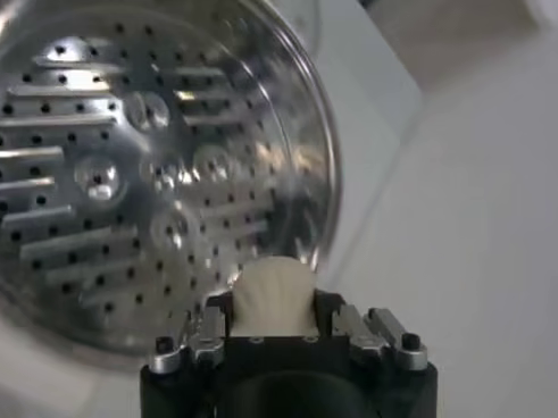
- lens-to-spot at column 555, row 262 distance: 39.0 centimeters
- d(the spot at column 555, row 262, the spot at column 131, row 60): 46.7 centimeters
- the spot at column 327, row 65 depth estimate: 66.9 centimeters
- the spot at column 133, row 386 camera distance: 43.4 centimeters
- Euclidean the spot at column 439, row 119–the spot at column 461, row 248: 28.1 centimeters
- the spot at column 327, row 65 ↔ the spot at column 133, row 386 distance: 58.3 centimeters
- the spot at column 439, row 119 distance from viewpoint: 66.2 centimeters
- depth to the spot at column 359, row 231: 63.9 centimeters
